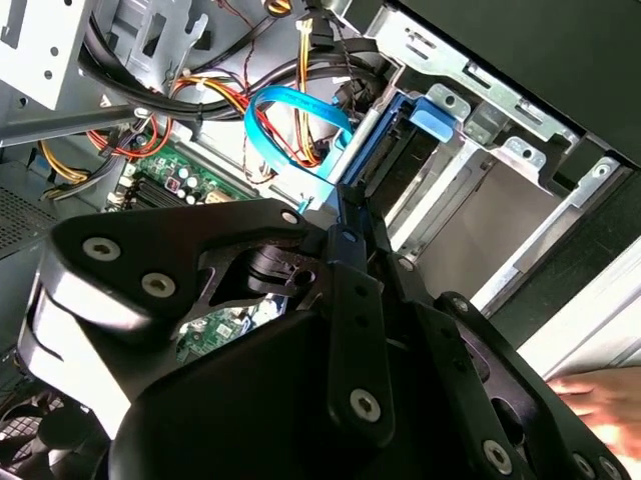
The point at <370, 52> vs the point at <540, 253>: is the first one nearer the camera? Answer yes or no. No
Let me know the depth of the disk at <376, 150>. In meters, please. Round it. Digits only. 0.17
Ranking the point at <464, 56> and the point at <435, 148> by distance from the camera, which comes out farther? point at <435, 148>
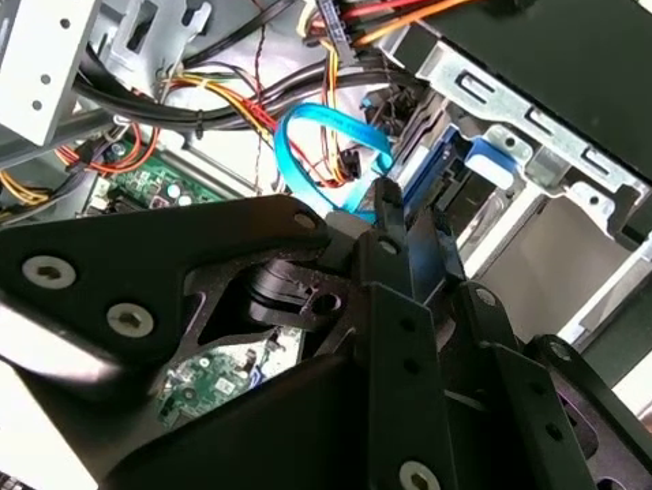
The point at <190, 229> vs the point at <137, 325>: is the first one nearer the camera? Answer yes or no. No
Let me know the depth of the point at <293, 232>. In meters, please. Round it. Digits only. 0.11
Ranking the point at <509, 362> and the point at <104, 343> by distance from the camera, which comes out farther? point at <509, 362>
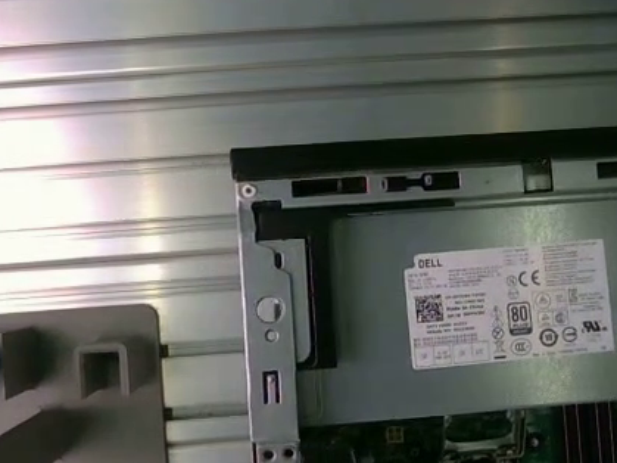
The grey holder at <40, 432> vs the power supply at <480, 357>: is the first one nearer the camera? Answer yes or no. No
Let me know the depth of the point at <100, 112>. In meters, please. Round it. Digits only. 0.37
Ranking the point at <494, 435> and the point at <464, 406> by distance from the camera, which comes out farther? point at <494, 435>
